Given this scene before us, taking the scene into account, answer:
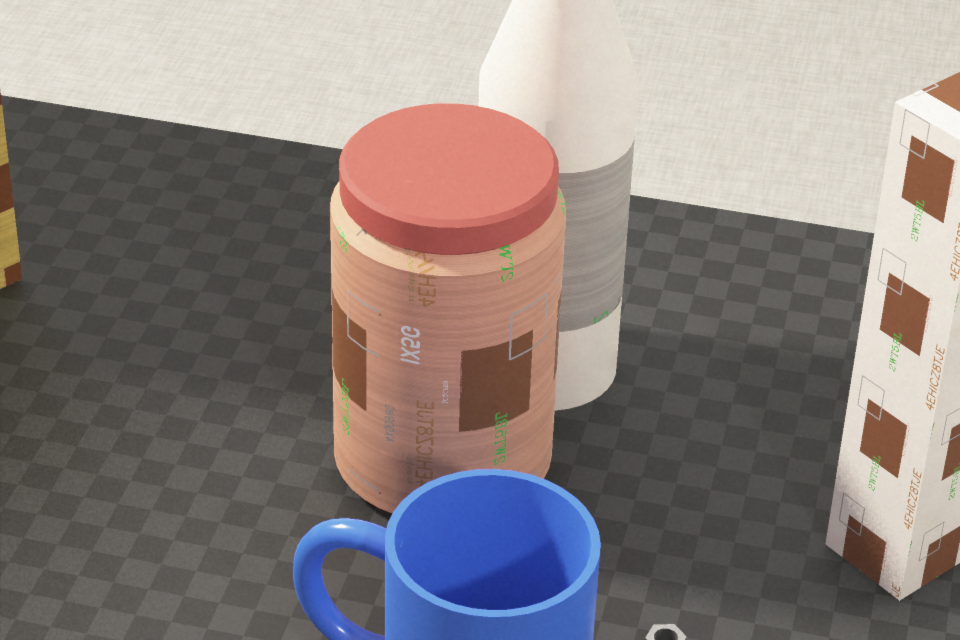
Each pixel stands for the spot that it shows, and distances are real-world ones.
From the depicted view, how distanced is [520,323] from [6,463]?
0.218 meters

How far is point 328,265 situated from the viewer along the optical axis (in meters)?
1.020

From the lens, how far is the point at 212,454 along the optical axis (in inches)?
36.23

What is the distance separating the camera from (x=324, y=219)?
1048mm

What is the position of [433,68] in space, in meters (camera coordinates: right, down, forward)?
(-0.056, -0.304, 2.845)

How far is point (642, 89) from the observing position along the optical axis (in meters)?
2.820

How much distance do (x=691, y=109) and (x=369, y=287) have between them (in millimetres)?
1994

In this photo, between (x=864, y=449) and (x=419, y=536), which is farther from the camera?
(x=864, y=449)

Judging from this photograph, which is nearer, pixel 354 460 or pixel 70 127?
pixel 354 460

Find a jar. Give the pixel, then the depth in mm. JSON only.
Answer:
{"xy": [444, 298], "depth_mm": 820}

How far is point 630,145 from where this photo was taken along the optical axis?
2.923 ft

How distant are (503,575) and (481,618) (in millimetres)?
80

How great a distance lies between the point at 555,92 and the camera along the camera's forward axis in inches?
33.82

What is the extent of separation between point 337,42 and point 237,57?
126mm

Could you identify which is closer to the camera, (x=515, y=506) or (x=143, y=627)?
(x=515, y=506)

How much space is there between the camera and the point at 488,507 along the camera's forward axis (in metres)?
0.793

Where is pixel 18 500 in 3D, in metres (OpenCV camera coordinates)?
(-0.176, 0.069, 0.896)

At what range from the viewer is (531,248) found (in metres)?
0.824
